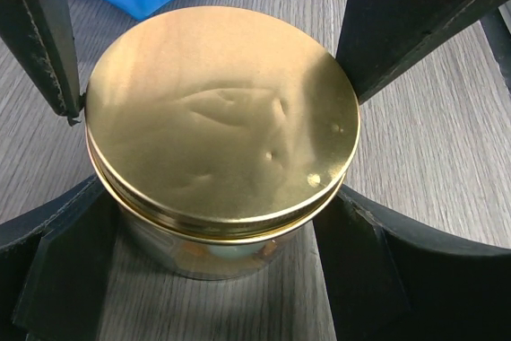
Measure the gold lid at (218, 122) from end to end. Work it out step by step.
True size ≈ 7.7 cm
Edge pixels: (86, 122), (359, 122)
Size in pixels = 359 − 86 = 273 px
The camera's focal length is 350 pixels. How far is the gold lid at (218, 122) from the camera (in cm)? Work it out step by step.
Depth = focal length × true size ÷ size in pixels = 350 × 7.7 ÷ 273 = 9.9 cm
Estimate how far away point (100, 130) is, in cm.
9.3
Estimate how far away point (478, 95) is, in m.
0.216
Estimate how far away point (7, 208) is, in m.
0.143
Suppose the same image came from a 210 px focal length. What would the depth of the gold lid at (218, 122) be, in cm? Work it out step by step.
Depth = focal length × true size ÷ size in pixels = 210 × 7.7 ÷ 273 = 5.9 cm
